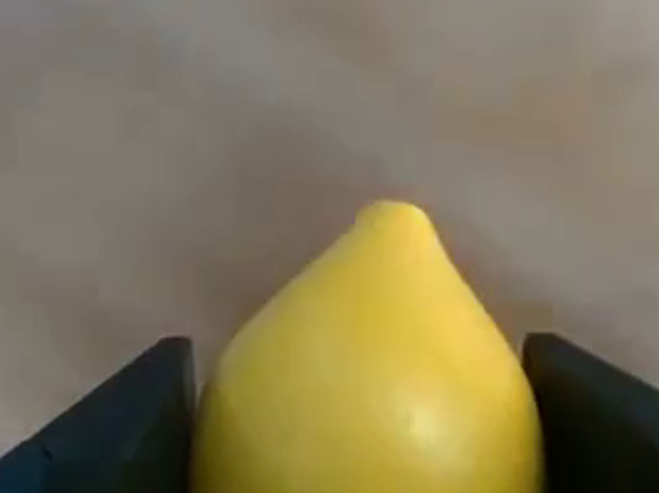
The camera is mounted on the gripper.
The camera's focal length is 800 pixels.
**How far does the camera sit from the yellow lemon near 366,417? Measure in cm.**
8.1

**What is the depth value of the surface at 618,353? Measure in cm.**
12.1

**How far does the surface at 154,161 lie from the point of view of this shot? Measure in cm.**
12.3

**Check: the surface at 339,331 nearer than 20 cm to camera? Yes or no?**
yes

